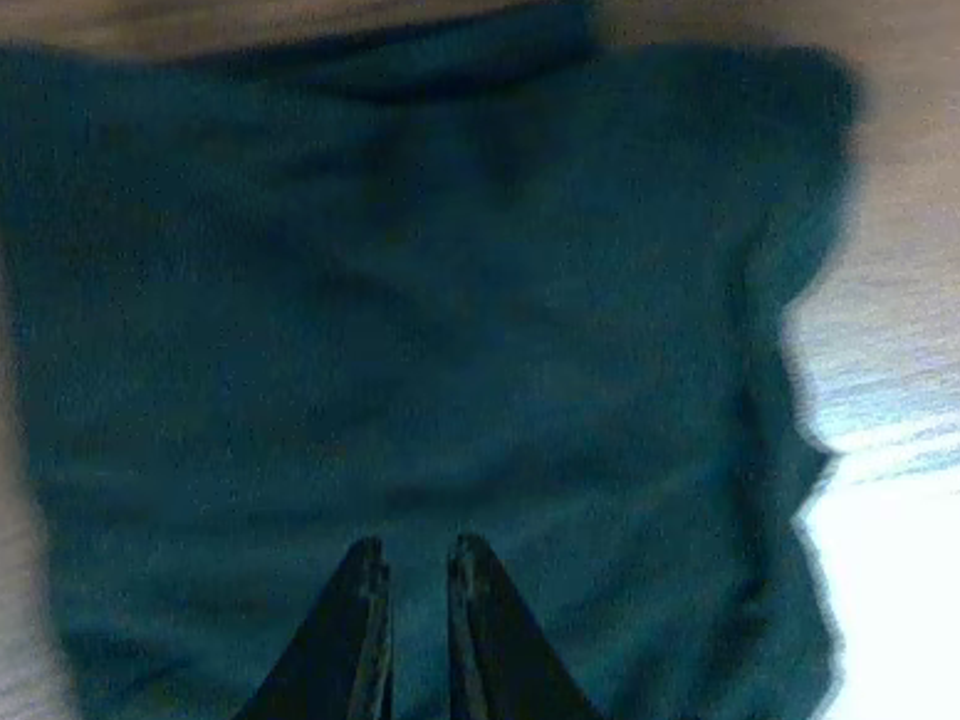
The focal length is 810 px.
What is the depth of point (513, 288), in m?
0.213
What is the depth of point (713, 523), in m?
0.229
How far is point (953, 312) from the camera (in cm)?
24.8
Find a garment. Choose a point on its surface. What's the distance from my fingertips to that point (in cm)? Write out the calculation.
Where the fingertips would meet: at (419, 578), depth ≈ 9.5 cm
Garment: at (411, 258), depth ≈ 20.6 cm
Ahead = object depth - fingertip depth = 20.6 - 9.5 = 11.1 cm
Right of the fingertips ≈ -0.3 cm
Down from the fingertips ≈ -4.3 cm
Straight-line distance = √(ahead² + right² + down²) = √(11.1² + (-0.3)² + (-4.3)²) = 11.9 cm
